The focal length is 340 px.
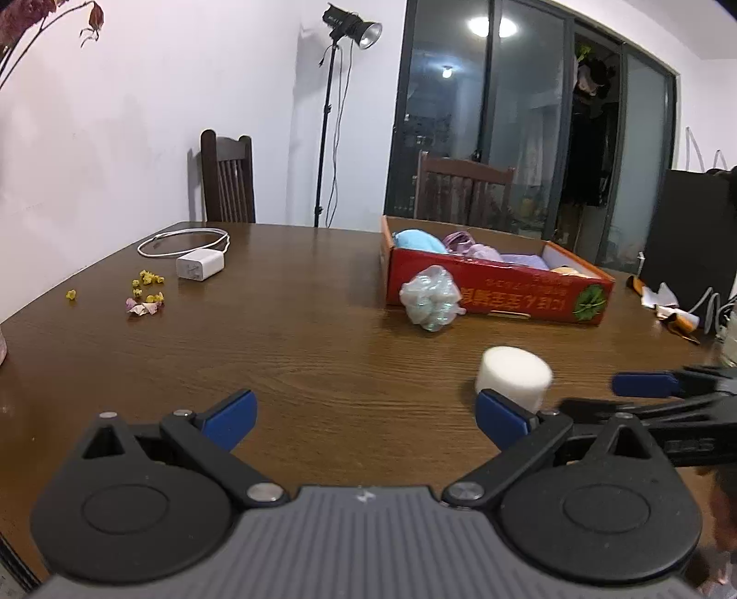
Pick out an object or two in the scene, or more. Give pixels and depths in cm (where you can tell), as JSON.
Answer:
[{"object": "red cardboard box", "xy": [498, 290], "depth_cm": 39.5}, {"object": "foam cylinder", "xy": [514, 378], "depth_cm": 23.6}, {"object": "green-white mesh puff", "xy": [431, 300]}, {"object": "coiled cable", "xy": [177, 250]}]

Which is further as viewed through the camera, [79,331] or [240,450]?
[79,331]

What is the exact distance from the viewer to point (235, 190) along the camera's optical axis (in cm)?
99.0

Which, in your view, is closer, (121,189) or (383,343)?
(383,343)

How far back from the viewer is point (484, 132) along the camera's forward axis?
1.869 m

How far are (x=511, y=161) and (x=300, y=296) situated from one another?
211.6 cm

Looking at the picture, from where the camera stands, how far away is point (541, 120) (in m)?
1.844

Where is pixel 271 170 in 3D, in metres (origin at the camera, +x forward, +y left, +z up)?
(1.570, 0.471, 0.682)

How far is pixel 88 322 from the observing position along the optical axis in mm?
291

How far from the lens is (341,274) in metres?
0.487

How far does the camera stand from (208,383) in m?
0.243

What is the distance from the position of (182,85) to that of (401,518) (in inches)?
35.85

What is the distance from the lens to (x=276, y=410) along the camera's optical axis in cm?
22.8

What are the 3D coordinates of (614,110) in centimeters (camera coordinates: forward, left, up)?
(212.1, -225.4, 179.1)

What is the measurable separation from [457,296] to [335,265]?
0.237 m

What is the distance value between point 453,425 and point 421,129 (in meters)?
2.086

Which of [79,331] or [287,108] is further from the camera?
[287,108]

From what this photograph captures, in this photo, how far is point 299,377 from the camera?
26.6 centimetres
